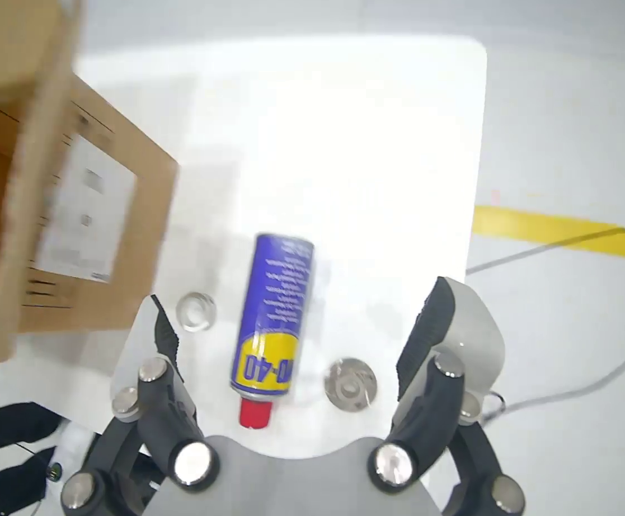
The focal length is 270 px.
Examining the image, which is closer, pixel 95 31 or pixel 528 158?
pixel 528 158

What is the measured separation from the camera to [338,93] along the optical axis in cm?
35.1

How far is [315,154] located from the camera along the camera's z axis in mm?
342

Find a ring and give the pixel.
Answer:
[196,311]

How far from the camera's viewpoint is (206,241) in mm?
350

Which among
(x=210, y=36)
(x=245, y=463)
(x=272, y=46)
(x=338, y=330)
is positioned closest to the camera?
(x=245, y=463)

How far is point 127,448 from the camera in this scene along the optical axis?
71mm

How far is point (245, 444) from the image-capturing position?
30.2 centimetres

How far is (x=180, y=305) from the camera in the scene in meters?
0.34

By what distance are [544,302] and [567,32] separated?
1.04 m

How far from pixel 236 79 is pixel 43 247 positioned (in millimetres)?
319

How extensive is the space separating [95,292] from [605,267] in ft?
4.03

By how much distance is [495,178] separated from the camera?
0.89 m

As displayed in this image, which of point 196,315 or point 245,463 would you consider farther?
point 196,315

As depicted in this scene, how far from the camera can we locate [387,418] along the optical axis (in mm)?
282

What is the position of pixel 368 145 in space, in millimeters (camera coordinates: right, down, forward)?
(68, -135, 332)

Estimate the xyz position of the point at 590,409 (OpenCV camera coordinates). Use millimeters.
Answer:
(801, 435, 722)

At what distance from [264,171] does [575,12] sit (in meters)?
1.52
